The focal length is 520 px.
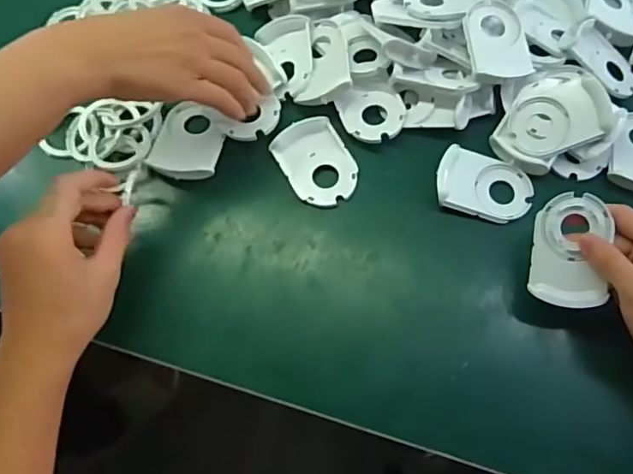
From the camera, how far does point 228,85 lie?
0.423m

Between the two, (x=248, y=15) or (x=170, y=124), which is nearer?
(x=170, y=124)

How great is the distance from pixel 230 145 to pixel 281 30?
12.7 cm

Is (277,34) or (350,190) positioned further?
(277,34)

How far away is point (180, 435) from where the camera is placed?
1.148 meters

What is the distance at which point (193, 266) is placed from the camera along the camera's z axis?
446mm

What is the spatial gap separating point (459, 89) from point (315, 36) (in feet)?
0.499

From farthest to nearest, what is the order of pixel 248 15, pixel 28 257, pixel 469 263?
pixel 248 15, pixel 469 263, pixel 28 257

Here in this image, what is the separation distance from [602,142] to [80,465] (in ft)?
3.516

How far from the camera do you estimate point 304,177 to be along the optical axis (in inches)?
18.08

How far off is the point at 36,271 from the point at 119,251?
0.053 metres

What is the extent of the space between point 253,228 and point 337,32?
0.654ft

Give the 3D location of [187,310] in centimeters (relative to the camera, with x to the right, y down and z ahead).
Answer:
(-9.9, 5.8, 43.5)

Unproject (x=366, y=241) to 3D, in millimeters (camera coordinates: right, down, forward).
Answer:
(44, 4, 438)

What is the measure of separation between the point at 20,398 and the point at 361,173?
293 mm

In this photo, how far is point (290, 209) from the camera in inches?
17.92

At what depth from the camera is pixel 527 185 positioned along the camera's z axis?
43.3 centimetres

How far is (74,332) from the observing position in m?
0.380

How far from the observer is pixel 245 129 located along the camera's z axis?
0.478 metres

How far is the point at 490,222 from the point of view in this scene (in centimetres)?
42.4

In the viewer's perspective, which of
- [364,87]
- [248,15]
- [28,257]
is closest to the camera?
[28,257]

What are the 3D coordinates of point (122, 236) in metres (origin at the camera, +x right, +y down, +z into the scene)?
(-0.139, -0.001, 0.408)

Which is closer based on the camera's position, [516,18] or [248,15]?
[516,18]
